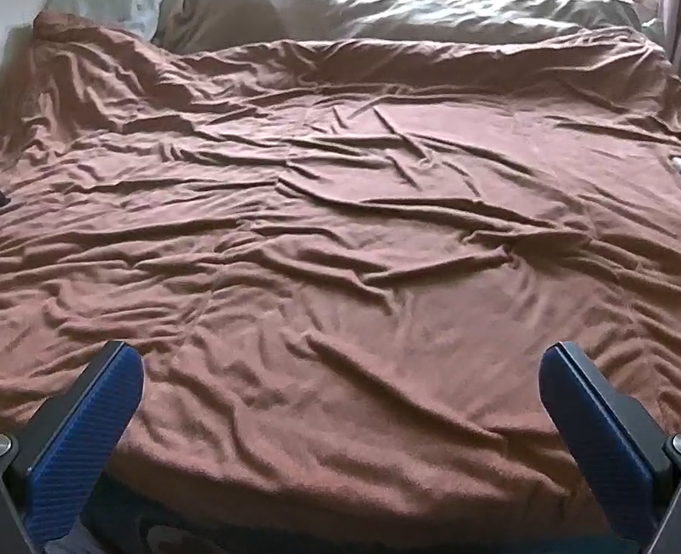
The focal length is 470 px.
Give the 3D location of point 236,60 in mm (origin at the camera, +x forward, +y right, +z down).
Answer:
(968, -233, -475)

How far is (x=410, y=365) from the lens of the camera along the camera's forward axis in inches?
11.87

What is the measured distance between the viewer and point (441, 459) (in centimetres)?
24.1

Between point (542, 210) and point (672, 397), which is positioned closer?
point (672, 397)

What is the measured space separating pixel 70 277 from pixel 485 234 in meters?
0.390

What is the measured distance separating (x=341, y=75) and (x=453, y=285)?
690 mm

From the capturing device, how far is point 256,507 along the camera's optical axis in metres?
0.234

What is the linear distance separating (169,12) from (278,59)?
459 mm

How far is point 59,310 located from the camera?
0.365m

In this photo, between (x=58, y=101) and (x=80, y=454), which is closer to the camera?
(x=80, y=454)

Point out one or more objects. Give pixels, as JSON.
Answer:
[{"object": "brown bedspread", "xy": [347, 213]}]

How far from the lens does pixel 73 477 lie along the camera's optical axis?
0.074 metres

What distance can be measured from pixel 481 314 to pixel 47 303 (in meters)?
0.365

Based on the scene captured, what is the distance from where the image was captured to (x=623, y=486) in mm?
70

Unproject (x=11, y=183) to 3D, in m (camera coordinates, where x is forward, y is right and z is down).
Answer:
(0.638, -0.538, -0.136)

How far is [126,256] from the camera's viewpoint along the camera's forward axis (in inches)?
16.88

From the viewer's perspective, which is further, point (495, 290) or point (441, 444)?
point (495, 290)

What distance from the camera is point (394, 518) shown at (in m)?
0.221
